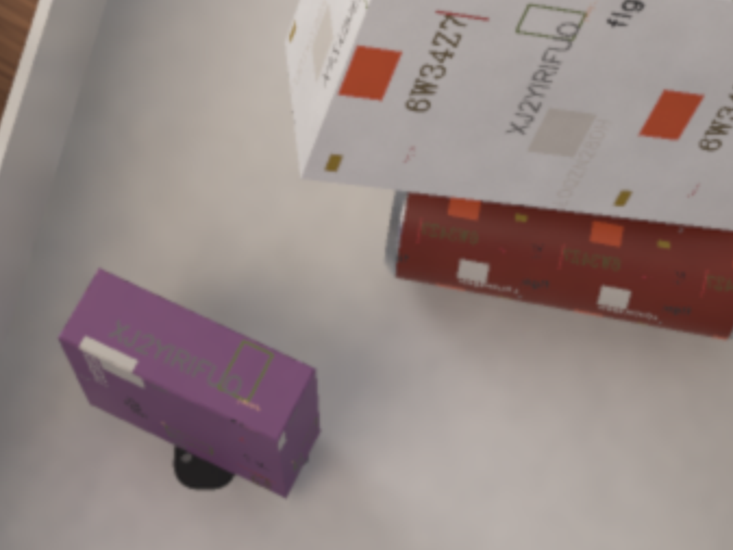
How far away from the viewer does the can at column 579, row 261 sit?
around 24.8 in
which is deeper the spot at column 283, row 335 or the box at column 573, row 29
the spot at column 283, row 335
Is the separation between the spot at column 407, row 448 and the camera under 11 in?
no
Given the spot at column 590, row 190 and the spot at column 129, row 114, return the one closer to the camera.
the spot at column 590, row 190
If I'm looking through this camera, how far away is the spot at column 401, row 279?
around 26.6 in
